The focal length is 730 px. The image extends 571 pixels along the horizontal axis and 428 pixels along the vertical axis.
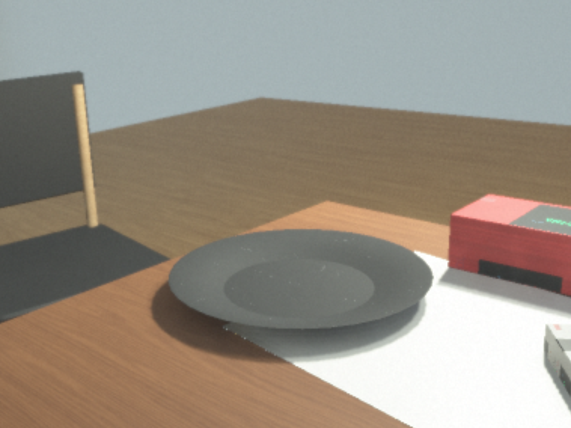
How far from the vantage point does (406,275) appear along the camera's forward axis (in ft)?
2.515

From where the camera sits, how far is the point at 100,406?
556 mm

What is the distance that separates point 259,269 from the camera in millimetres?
815

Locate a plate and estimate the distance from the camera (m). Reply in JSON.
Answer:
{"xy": [300, 279], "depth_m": 0.784}

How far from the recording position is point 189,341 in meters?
0.660
